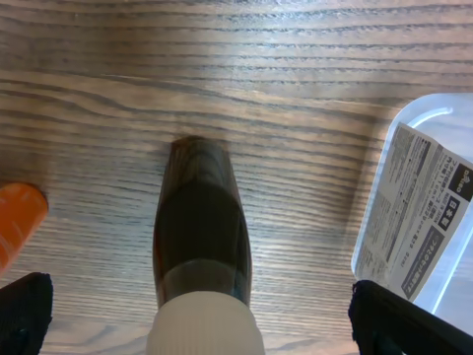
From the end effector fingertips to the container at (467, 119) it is 0.16 m.
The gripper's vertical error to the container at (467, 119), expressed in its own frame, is 0.03 m up.
